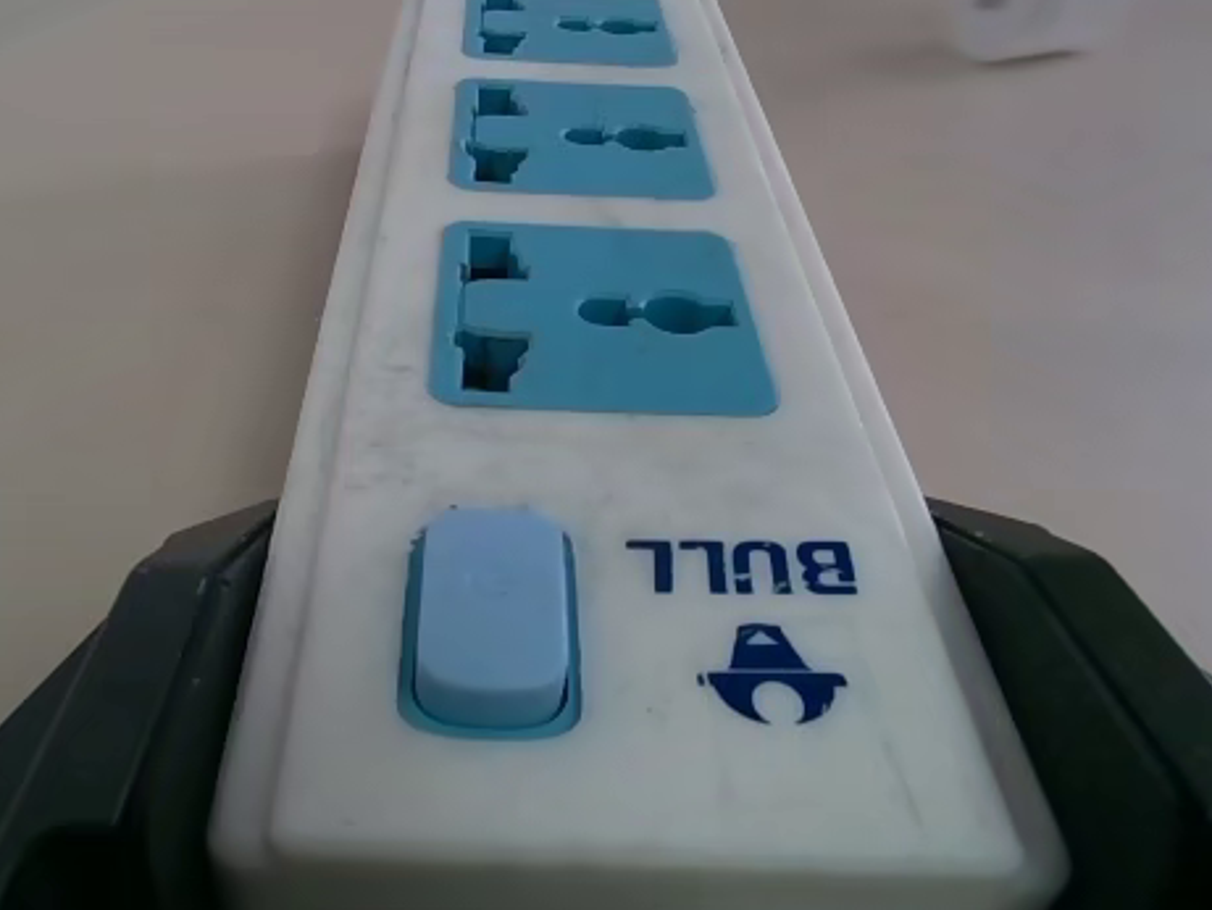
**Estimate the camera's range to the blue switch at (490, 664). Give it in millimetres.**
The camera is 70 millimetres from the blue switch at (490, 664).

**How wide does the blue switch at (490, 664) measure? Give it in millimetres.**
Somewhere near 12 millimetres.

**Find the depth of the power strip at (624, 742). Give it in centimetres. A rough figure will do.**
7 centimetres, roughly.

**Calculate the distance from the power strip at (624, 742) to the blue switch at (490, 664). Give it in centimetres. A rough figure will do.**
I'd say 1 centimetre.

